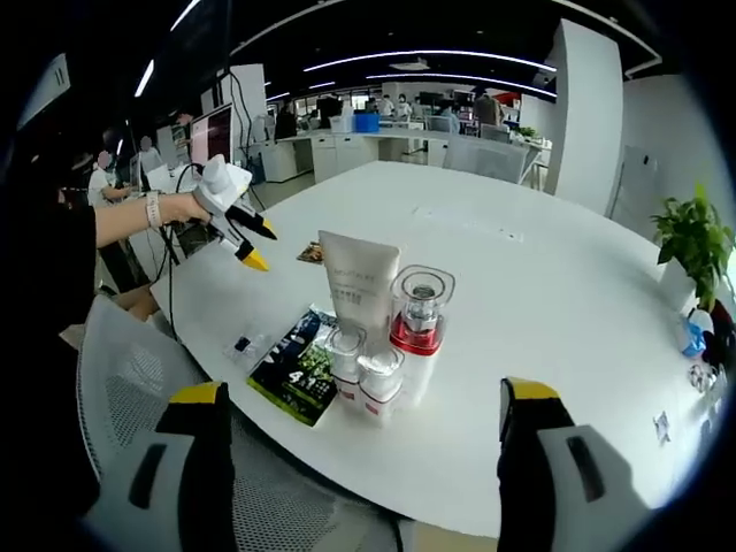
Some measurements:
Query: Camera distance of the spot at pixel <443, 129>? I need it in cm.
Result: 285.4 cm
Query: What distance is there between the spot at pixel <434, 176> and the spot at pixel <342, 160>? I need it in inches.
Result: 86.1 in
